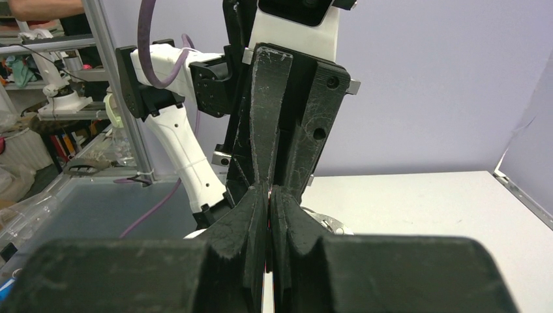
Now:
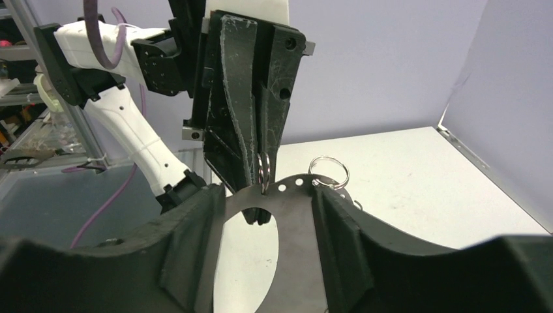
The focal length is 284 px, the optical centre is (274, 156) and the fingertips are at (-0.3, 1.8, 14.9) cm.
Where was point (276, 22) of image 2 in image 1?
[321, 58]
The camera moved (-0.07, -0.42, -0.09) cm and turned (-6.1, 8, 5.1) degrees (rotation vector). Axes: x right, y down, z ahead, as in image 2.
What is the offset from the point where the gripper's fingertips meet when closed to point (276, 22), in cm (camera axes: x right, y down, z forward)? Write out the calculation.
Match in image 1: (321, 58)
Lens distortion: small
With the camera's turn undone = (321, 58) rotated by (6.1, -8, -5.1) degrees = (272, 22)
Shift in x = 272 - 276 = -4 px, too small to triangulate
Estimated depth ≈ 18.6 cm
Right of the camera = (x - centre x) × depth / focal length = (276 - 274) × 18.6 / 284 = 0.1 cm
Down from the camera = (y - centre y) × depth / focal length = (22 - 156) × 18.6 / 284 = -8.8 cm
From the fingertips = (right, down, depth) - fingertips = (0.1, -8.8, 18.6) - (-0.3, 1.8, 14.9) = (0.4, -10.6, 3.7) cm
Between the fingers? no
